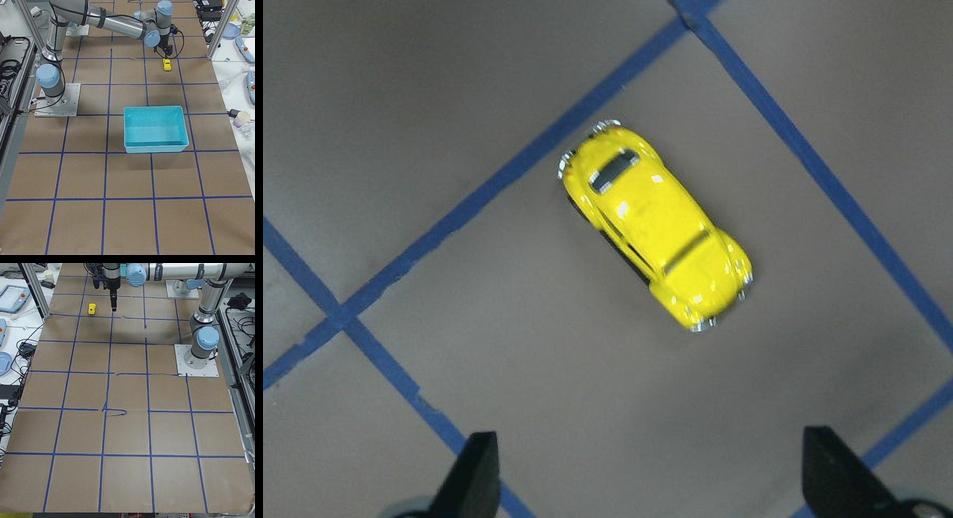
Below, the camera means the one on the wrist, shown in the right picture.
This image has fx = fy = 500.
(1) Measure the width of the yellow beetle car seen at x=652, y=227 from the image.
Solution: 4.3 cm
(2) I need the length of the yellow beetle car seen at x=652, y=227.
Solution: 10.8 cm
